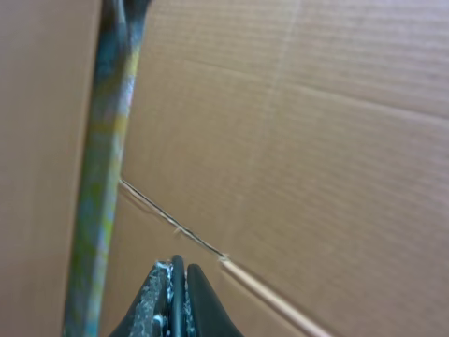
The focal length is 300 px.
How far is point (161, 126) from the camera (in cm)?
39.4
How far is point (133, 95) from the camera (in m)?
0.433
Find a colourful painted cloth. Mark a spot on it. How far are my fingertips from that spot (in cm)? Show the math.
Where the fingertips would meet: at (182, 278), depth: about 9.5 cm
Colourful painted cloth: at (114, 64), depth: about 40.4 cm
Forward = object depth - fingertip depth = 40.4 - 9.5 = 30.9 cm
Right of the fingertips: about -9.1 cm
Down from the fingertips: about -17.2 cm
Straight-line distance = sqrt(forward^2 + right^2 + down^2) = sqrt(30.9^2 + (-9.1)^2 + (-17.2)^2) = 36.5 cm
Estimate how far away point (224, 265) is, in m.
0.336
